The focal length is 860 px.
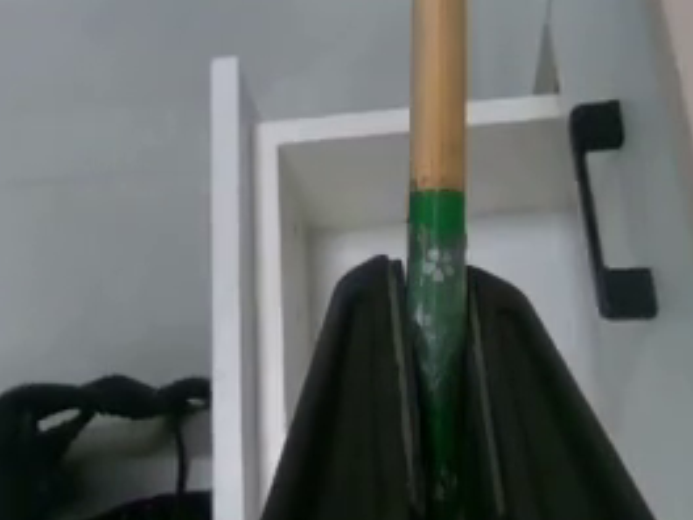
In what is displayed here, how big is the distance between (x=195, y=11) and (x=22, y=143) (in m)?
0.29

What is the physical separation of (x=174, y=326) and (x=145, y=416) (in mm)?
215

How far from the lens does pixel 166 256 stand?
1.02 meters

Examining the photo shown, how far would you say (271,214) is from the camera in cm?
55.1

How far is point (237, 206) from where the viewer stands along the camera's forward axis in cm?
51.1

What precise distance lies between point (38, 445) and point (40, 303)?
32.9 centimetres

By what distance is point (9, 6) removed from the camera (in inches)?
47.96

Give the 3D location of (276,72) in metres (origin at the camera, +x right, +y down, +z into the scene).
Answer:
(-0.085, -0.236, 1.088)

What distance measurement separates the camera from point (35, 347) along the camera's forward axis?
101.2cm

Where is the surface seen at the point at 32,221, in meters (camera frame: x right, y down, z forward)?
(-0.392, -0.048, 1.079)

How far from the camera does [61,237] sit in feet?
3.48

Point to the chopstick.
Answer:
[437,27]

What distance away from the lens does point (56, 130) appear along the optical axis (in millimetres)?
1124

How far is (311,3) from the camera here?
111.7cm
